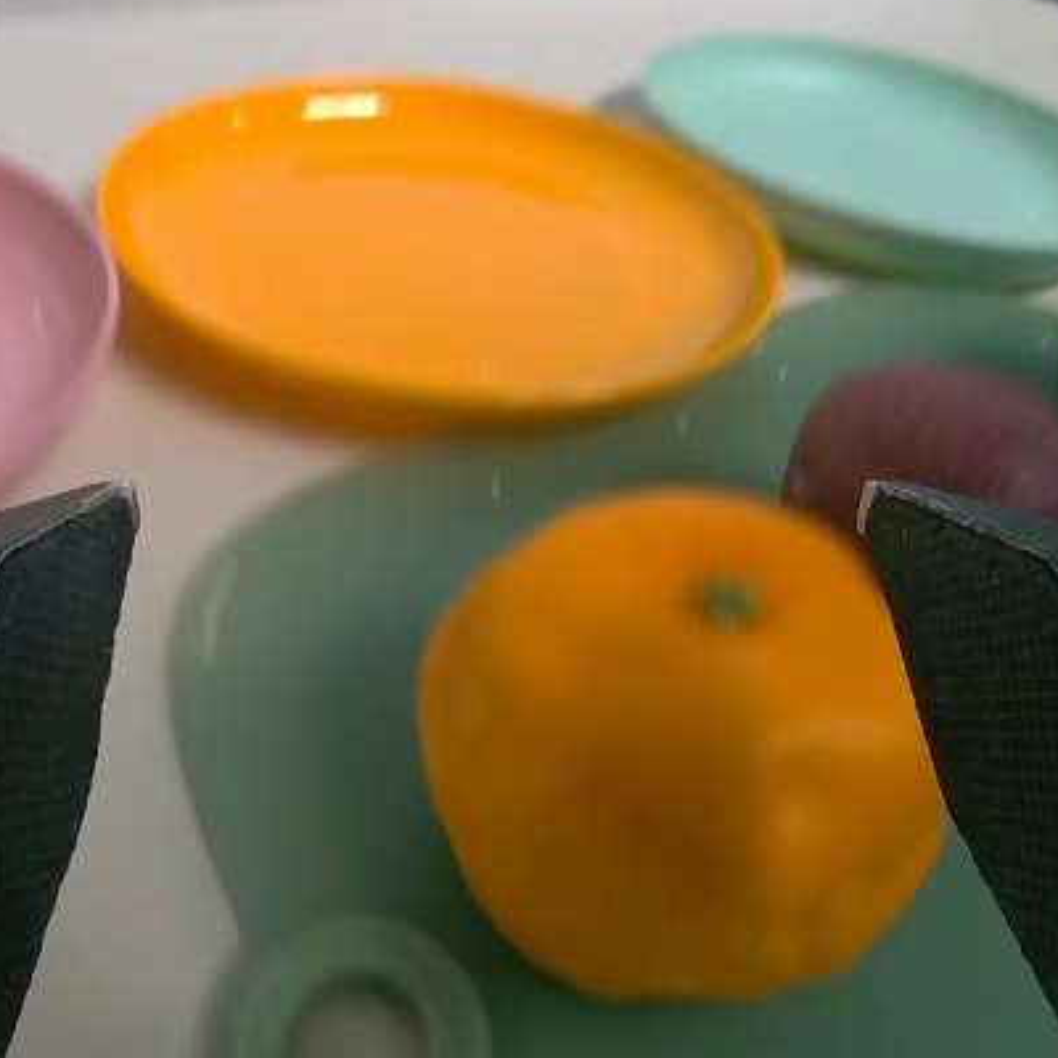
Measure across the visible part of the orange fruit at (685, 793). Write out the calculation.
True size ~ 6.5 cm
Opposite edges: (601, 500), (743, 996)
Size in pixels = sqrt((743 - 601)**2 + (996 - 500)**2) = 516 px
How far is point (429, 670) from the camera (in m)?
0.148
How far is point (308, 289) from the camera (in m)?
0.284
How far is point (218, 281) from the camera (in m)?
0.281
